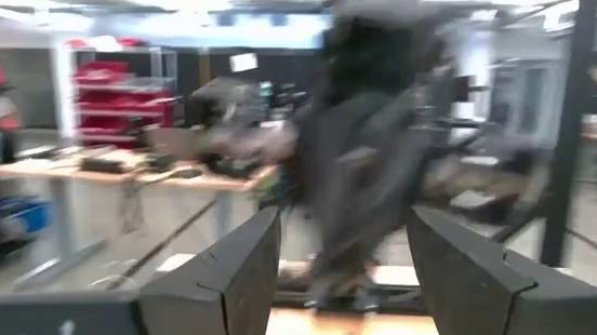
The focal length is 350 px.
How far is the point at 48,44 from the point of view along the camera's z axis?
466.5cm

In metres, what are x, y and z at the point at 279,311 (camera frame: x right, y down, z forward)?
(-0.034, 0.262, 0.641)

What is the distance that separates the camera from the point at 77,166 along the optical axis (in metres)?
2.05

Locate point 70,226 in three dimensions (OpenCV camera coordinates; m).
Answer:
(-1.626, 0.421, 2.574)

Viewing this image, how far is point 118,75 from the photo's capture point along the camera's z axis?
4.66 m

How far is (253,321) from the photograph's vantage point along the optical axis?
0.251 ft

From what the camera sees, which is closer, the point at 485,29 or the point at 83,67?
the point at 485,29

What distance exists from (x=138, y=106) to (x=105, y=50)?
0.89 m

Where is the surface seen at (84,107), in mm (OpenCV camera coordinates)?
(-2773, -783, 4655)

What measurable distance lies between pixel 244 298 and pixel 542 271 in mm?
57

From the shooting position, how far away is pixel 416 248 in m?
0.10

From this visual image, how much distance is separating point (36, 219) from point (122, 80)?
2.32 m

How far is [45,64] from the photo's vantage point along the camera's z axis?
470.3 centimetres

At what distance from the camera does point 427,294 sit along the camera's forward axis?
0.09 metres

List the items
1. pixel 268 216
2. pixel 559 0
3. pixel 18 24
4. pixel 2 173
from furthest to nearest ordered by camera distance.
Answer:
pixel 18 24 → pixel 559 0 → pixel 2 173 → pixel 268 216

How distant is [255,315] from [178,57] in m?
5.14

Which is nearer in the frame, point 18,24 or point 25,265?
point 25,265

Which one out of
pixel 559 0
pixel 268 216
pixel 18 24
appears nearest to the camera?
pixel 268 216

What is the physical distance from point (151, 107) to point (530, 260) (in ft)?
16.46

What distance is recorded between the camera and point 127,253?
274.2 cm

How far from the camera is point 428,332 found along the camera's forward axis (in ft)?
1.91

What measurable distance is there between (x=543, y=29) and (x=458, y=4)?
105.7cm

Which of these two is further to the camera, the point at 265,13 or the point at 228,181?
the point at 265,13
